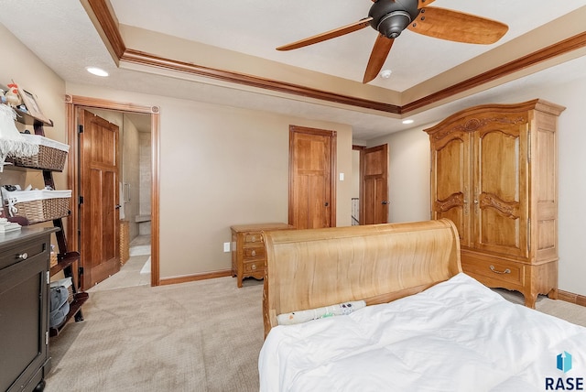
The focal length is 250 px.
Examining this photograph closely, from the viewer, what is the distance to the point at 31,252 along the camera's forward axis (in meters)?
1.39

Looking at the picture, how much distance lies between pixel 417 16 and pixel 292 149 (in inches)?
95.4

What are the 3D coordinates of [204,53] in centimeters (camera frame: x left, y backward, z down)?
(93, -266, -150)

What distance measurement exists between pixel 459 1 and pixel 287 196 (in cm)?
280

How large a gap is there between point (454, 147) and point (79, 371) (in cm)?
411

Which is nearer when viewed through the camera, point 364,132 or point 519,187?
point 519,187

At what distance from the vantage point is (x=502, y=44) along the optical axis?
8.68ft

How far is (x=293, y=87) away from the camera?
305cm

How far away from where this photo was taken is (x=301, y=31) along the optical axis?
7.92 ft

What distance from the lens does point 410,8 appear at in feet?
4.91

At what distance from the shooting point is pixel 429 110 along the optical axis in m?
3.54

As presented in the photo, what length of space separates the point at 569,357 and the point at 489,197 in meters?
2.33

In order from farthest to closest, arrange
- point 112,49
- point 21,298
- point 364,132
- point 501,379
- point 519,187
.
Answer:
point 364,132
point 519,187
point 112,49
point 21,298
point 501,379

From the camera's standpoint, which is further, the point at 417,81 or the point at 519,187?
the point at 417,81

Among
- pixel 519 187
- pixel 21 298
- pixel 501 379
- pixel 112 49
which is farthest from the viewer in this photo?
pixel 519 187

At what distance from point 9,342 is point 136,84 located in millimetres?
2485

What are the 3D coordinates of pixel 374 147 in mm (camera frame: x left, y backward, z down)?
(-1671, -5195, -991)

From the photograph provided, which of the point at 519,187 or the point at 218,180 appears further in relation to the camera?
the point at 218,180

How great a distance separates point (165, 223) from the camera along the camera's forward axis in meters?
3.12

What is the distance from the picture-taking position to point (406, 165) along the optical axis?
4.51 m

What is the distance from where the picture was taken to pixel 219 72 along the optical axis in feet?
8.76

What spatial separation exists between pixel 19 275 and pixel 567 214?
451cm

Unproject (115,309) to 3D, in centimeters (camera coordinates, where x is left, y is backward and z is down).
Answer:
(172, -244, 110)
